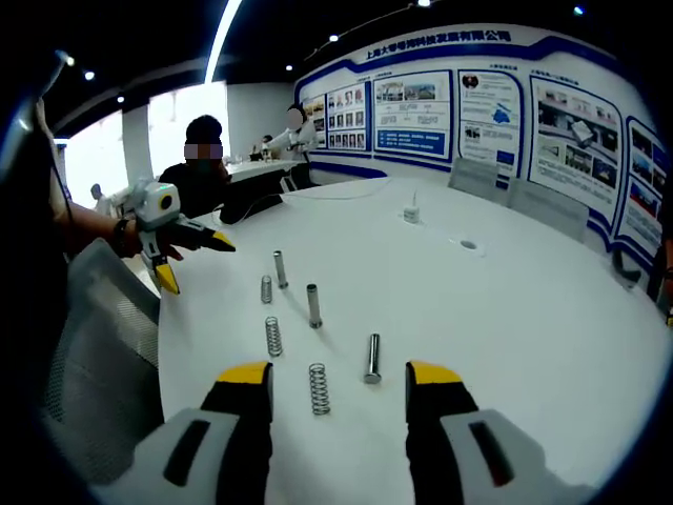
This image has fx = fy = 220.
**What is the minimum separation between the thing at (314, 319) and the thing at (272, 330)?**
4 cm

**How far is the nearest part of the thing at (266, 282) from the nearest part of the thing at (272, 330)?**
4 cm

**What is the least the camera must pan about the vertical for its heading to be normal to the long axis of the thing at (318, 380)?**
81 degrees

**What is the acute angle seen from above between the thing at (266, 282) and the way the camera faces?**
13 degrees

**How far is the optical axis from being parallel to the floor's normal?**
61 degrees

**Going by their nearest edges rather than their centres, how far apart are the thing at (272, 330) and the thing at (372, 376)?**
9 cm

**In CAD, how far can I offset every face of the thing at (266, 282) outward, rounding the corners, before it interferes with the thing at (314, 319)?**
8 cm

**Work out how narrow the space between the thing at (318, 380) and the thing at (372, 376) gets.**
4 cm

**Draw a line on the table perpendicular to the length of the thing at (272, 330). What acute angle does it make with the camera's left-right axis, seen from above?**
14 degrees

